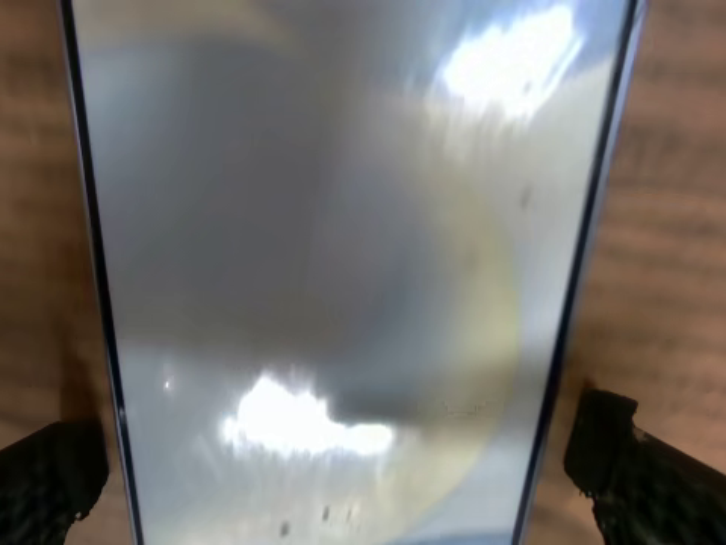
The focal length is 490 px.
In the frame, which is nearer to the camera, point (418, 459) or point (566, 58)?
point (566, 58)

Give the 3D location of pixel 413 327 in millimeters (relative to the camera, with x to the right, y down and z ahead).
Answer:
(9, 10, 89)

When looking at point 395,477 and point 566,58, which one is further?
point 395,477

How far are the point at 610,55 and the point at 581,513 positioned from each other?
9.1cm

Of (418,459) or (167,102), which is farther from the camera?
(418,459)

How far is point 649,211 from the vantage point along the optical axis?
0.282 ft

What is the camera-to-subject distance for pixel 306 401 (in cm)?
9.2

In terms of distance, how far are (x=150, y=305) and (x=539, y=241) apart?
0.068m

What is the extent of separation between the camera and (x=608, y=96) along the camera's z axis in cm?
7.9

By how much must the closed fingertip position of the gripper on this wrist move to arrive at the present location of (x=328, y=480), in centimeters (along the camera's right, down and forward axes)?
(0.2, 0.8, 0.5)

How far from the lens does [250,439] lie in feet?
0.309

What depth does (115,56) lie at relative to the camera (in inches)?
2.75

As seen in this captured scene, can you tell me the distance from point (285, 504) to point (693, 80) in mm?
104

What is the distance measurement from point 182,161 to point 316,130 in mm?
22

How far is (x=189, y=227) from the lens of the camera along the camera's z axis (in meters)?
0.079

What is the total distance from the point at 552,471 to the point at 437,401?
3.1 cm

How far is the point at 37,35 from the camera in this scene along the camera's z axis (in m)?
0.068

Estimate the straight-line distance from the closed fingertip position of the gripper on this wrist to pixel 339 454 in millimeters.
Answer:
6

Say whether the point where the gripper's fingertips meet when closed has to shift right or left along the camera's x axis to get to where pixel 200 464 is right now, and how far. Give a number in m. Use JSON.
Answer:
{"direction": "left", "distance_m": 0.023}

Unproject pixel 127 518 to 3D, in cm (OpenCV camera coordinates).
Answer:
(-5.0, 5.2, 10.0)

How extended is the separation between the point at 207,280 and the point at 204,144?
0.075 ft

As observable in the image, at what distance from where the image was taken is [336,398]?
0.092 metres

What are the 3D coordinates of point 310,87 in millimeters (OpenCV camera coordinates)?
(-8, -28, 73)

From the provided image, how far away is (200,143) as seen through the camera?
0.245ft
